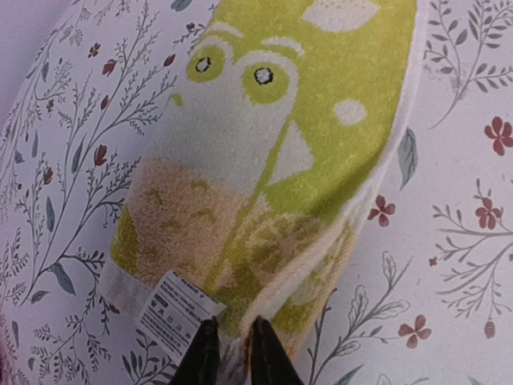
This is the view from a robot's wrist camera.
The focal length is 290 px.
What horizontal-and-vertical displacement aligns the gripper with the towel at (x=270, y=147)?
right by 0.015 m, then up by 0.045 m

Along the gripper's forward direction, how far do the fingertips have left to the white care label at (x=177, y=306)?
0.038 m

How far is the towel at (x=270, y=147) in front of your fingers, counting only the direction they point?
0.062 m

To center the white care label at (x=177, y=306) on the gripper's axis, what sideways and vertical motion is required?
left by 0.031 m, then down by 0.034 m

